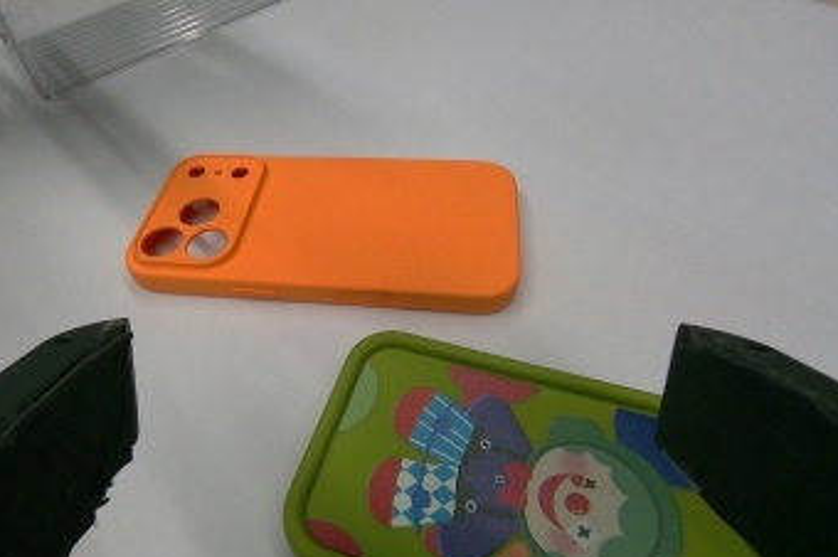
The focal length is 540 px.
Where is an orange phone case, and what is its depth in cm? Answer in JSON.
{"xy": [338, 227], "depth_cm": 21.0}
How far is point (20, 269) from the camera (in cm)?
23.1
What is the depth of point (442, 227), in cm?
20.5
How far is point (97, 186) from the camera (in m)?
0.26
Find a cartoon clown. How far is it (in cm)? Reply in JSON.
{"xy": [508, 481], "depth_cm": 14.3}
